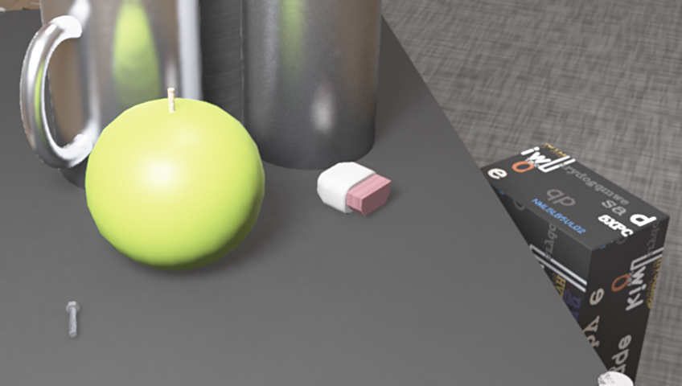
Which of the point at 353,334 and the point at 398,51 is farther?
the point at 398,51

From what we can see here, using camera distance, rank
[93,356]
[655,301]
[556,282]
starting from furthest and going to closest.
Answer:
[655,301]
[556,282]
[93,356]

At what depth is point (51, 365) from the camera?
45.7 centimetres

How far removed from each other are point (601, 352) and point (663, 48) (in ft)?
2.165

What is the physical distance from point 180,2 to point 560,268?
0.254m

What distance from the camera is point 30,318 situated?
1.581 feet

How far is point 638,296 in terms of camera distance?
66.0 cm

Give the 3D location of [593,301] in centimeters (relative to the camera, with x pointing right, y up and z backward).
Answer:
(13.8, -5.9, -63.3)

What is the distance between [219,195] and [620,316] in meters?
0.284

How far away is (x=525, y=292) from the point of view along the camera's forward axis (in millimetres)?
508

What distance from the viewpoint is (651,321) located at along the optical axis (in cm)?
83.6

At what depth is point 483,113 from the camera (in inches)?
43.41

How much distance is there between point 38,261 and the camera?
0.517 metres

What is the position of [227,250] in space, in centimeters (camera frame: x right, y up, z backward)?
(-4.9, -2.5, -49.8)

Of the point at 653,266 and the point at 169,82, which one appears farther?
the point at 653,266

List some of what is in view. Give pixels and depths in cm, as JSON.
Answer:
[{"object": "plug", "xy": [353, 188], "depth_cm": 55.1}, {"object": "bolt", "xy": [72, 317], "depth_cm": 47.8}]

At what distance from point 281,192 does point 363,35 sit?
8.7 cm

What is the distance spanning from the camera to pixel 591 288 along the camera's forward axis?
626mm
